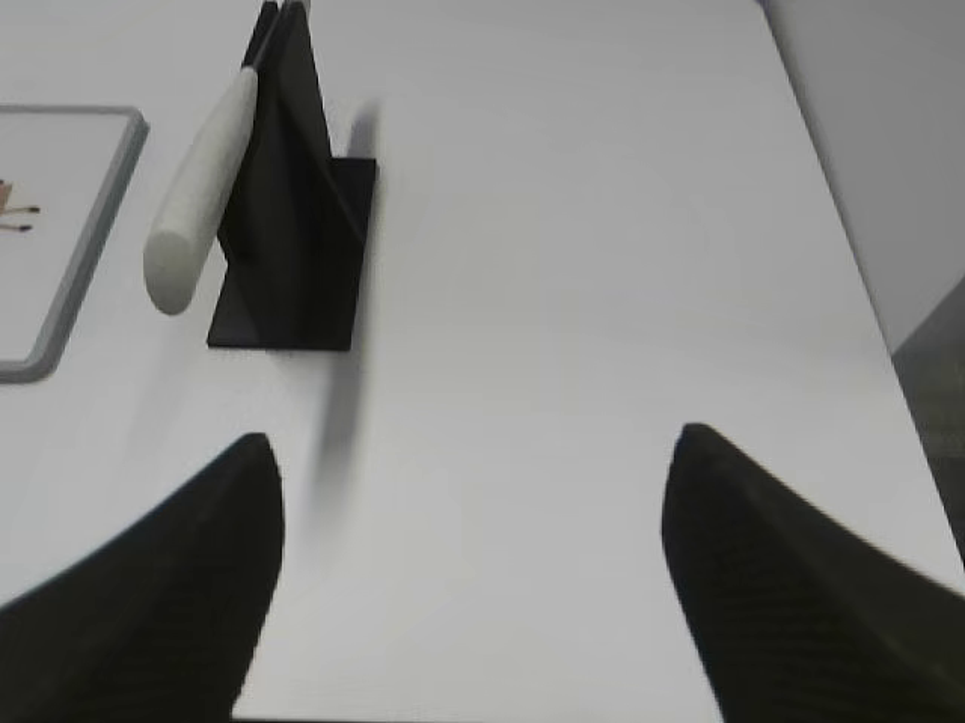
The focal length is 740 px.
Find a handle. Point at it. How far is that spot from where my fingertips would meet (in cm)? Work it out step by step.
Where the fingertips would meet: pixel (478, 488), depth ≈ 12.1 cm
Handle: pixel (192, 210), depth ≈ 27.5 cm
Forward = object depth − fingertip depth = 27.5 − 12.1 = 15.4 cm
Right of the fingertips ≈ -10.7 cm
Down from the fingertips ≈ -7.1 cm
Total distance = √(forward² + right² + down²) = √(15.4² + (-10.7)² + (-7.1)²) = 20.1 cm
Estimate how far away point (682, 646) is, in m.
0.333
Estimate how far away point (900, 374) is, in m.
0.436
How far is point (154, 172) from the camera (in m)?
0.491
